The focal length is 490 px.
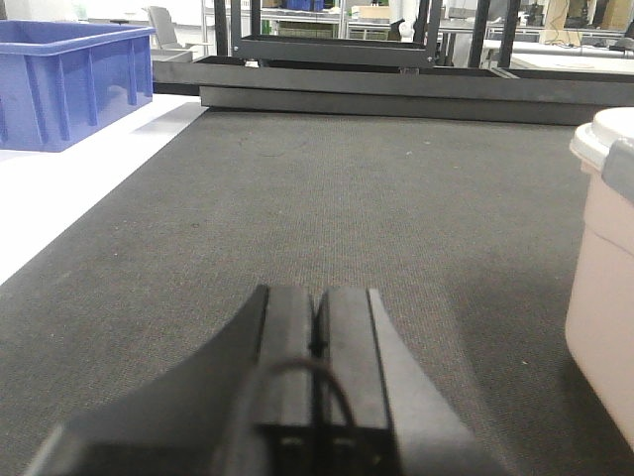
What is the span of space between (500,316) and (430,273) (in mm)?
73

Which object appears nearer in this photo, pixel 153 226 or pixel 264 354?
pixel 264 354

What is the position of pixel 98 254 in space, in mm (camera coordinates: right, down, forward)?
(-181, 34, 434)

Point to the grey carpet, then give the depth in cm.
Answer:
[376, 198], 57.3 cm

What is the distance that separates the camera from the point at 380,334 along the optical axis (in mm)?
94

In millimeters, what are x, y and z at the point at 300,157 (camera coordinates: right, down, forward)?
(-6, -85, 714)

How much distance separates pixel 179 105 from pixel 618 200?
2.939ft

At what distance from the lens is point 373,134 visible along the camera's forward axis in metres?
0.842

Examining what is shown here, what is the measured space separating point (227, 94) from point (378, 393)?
0.935 m

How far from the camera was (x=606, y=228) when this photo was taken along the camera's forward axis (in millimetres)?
257

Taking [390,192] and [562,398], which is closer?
[562,398]

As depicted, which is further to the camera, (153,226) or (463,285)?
(153,226)

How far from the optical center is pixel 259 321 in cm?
9.6

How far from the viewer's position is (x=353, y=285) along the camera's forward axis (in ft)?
1.290

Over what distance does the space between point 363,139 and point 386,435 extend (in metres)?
0.767

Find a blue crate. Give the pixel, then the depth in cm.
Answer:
(69, 80), 75.6 cm

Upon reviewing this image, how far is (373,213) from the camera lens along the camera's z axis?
53.1 centimetres

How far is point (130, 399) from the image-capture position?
0.069 meters

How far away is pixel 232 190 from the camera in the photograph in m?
0.584
